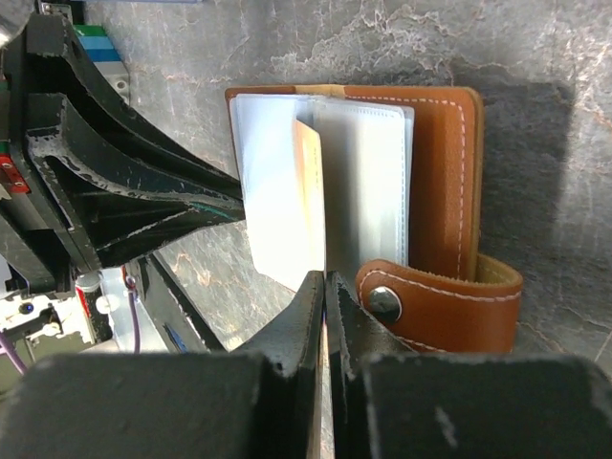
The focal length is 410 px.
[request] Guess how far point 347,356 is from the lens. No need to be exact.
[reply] 7 cm
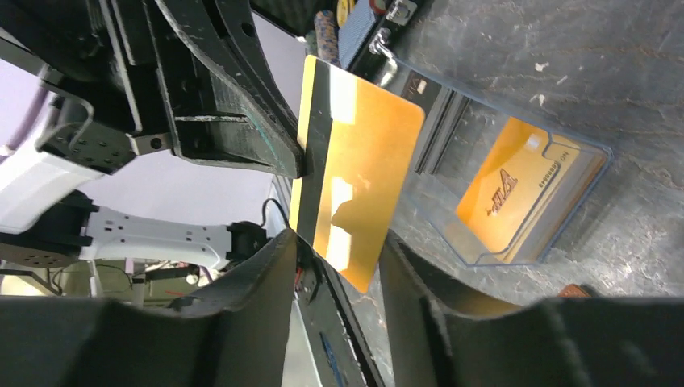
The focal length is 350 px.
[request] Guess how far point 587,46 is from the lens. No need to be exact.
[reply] 23 cm
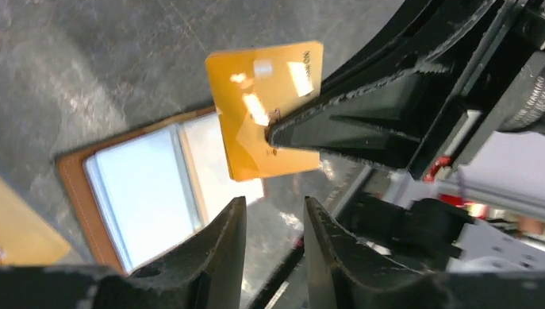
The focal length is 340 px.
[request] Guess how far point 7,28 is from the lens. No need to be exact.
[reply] 18 cm
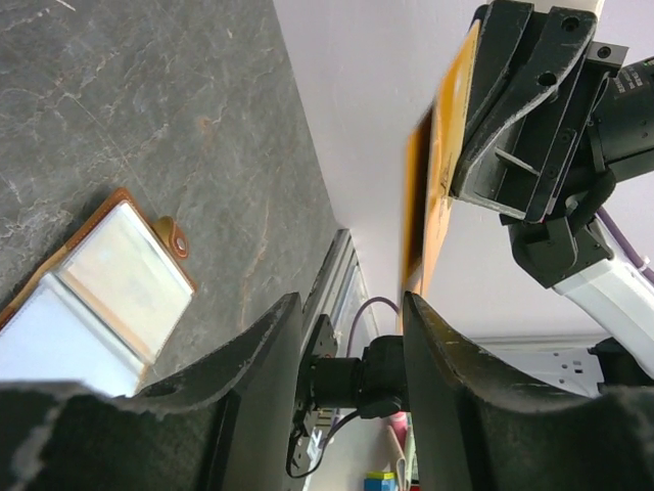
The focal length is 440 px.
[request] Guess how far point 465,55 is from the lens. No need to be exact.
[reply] 13 cm
